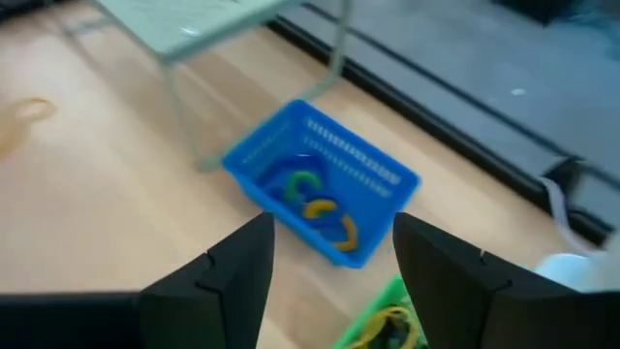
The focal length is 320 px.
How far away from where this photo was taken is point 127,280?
0.909ft

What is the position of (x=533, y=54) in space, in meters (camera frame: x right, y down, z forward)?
(1.271, -0.670, 1.764)

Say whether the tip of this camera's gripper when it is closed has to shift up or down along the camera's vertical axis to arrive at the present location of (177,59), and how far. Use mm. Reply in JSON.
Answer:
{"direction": "up", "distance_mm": 100}

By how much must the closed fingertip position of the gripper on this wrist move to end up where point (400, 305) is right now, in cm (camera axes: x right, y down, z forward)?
(6.1, 8.5, 13.5)

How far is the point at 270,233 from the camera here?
90 millimetres

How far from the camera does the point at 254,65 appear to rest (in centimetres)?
44.5

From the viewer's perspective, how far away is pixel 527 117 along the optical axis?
1476 millimetres

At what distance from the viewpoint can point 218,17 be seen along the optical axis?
24.3 cm

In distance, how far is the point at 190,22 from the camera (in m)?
0.237

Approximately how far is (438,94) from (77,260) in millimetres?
1424

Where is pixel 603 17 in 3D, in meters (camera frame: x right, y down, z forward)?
(1.919, -1.011, 2.044)

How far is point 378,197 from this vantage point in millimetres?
338

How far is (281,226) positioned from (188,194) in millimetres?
103

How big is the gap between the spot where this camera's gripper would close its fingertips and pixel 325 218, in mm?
187

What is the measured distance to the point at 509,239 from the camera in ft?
1.098

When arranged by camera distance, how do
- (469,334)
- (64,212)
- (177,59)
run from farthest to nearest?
(64,212) > (177,59) > (469,334)

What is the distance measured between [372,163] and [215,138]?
18.4 cm

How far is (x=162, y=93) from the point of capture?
400 millimetres

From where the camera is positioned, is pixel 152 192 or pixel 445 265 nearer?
pixel 445 265

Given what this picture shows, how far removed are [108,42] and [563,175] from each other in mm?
611

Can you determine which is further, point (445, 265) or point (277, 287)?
point (277, 287)

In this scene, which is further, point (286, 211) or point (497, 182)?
point (497, 182)

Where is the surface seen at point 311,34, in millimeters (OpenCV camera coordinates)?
(4, -207, 469)

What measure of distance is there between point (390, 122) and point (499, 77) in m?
1.561

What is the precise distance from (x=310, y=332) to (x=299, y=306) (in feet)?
0.073

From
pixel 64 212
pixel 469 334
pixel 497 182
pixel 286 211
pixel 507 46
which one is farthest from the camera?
pixel 507 46

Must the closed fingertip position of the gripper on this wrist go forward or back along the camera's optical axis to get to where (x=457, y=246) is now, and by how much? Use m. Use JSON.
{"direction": "back", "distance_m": 0.031}
